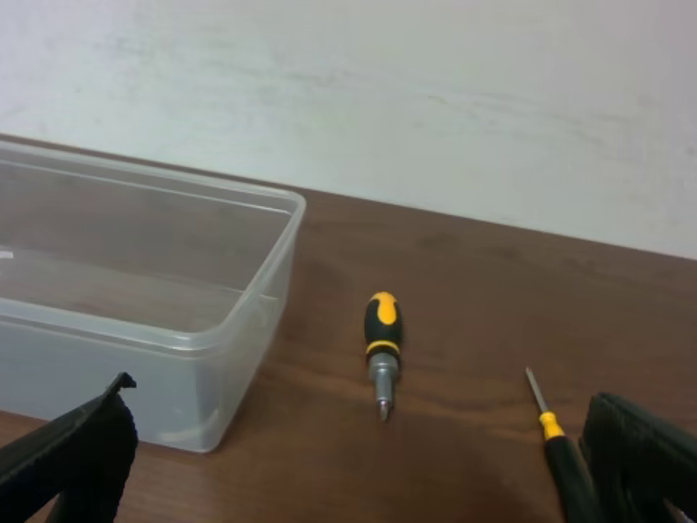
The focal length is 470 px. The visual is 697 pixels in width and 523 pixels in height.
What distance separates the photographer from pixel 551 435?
30.6cm

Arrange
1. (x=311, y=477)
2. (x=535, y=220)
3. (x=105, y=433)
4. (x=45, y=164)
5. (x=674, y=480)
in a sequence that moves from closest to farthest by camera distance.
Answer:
(x=674, y=480) → (x=105, y=433) → (x=311, y=477) → (x=45, y=164) → (x=535, y=220)

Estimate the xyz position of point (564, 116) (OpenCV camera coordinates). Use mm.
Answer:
(243, -163, 525)

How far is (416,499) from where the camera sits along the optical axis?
26.6cm

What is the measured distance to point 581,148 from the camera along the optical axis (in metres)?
0.539

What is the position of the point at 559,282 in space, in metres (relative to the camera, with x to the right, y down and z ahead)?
(0.224, 0.022, 0.495)

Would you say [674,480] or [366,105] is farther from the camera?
[366,105]

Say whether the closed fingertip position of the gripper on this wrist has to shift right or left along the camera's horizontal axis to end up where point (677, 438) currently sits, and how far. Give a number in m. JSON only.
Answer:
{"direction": "right", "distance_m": 0.051}

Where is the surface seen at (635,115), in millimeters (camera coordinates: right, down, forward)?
(316, -161, 510)

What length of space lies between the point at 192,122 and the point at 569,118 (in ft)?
1.499

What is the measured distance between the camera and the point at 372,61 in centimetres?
52.5

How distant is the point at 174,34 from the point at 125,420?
56.8 cm

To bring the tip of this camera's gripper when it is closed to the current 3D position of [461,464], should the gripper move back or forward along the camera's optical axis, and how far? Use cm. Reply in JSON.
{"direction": "forward", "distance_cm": 19.4}

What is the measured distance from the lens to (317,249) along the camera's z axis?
0.502 meters

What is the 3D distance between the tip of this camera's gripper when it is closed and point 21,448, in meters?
0.056

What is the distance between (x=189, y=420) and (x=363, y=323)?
0.586 ft

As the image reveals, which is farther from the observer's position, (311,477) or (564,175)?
(564,175)

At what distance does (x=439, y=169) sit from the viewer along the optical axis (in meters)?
0.581

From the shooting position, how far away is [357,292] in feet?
1.439

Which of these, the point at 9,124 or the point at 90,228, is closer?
the point at 90,228

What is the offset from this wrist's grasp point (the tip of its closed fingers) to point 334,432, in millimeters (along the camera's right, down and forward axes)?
(-10, 74, 205)

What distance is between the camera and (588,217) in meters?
0.578

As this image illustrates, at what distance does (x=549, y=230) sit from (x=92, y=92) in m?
0.616

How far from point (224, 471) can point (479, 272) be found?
1.074ft

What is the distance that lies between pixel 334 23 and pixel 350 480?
0.454m

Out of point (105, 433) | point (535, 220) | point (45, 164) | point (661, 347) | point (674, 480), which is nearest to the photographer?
point (674, 480)

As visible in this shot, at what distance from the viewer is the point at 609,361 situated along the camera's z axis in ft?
1.281
